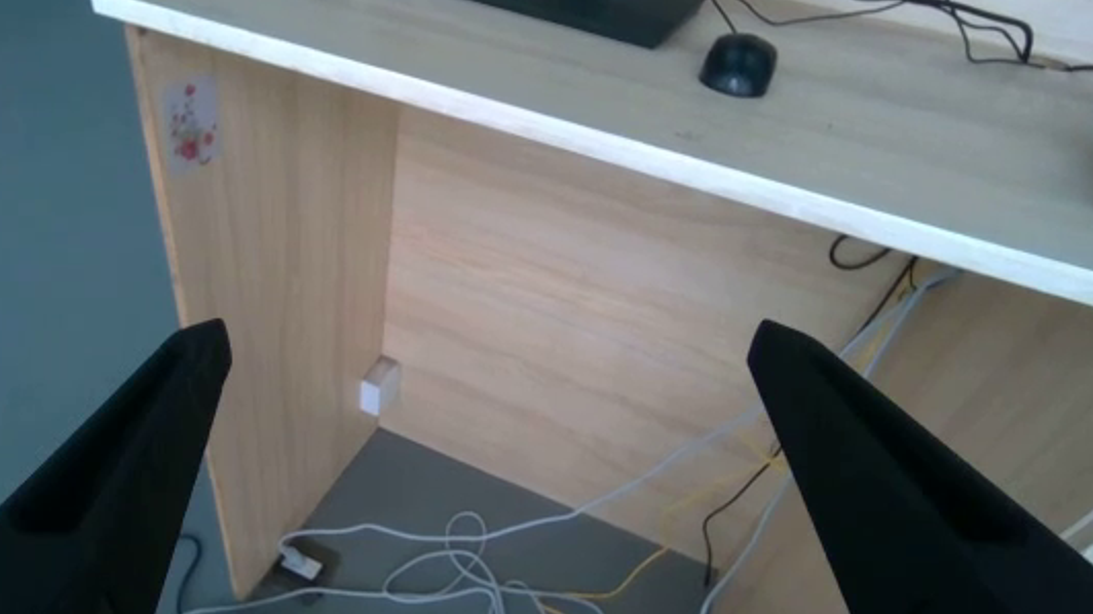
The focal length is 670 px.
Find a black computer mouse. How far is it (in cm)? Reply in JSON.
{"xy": [740, 58], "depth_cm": 47.0}
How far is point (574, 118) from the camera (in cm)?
34.5
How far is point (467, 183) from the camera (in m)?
1.058
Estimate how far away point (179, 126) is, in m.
0.515
